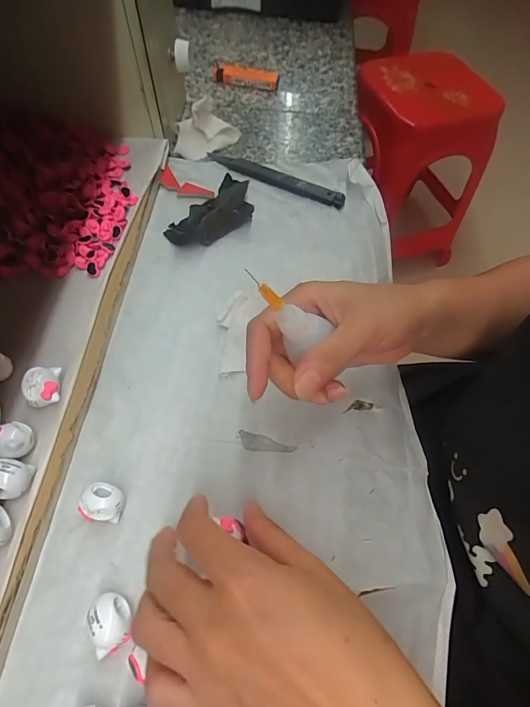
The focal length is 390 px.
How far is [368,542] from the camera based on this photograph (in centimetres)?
23.8

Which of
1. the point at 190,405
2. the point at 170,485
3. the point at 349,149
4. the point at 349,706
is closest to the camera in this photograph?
the point at 349,706

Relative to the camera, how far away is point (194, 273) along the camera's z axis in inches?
13.06

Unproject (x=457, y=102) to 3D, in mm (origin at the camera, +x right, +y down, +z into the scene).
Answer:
(474, -619, 971)

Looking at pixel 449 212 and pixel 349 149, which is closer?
pixel 349 149

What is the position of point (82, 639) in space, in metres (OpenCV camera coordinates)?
(-0.098, 0.154, 0.212)

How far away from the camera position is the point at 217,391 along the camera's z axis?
0.284m

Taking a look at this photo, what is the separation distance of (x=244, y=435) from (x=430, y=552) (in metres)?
0.133

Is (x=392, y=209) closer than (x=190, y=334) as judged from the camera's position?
No

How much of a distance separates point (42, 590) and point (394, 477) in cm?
22.2

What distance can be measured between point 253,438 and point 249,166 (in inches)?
10.91

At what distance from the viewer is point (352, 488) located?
0.256 m

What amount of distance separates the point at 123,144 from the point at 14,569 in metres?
0.356

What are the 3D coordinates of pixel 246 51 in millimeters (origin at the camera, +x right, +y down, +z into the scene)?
(-25, -408, 533)

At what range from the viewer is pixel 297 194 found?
38.7 centimetres

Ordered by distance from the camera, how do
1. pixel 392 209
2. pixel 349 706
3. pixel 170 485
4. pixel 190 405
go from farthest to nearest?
pixel 392 209 → pixel 190 405 → pixel 170 485 → pixel 349 706

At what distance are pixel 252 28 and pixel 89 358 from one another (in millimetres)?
562

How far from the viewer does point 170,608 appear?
0.170 metres

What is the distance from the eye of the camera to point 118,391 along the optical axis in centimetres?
27.8

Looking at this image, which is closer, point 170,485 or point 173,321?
point 170,485

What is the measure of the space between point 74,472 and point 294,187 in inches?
12.38

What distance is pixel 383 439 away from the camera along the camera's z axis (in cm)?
27.4

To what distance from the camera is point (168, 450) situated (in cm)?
26.1
